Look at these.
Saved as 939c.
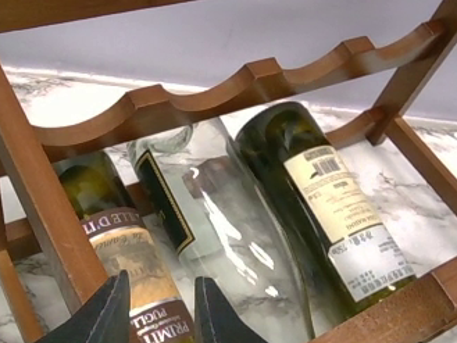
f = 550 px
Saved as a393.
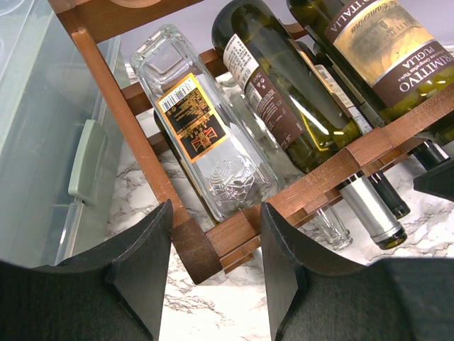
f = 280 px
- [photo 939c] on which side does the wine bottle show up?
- left
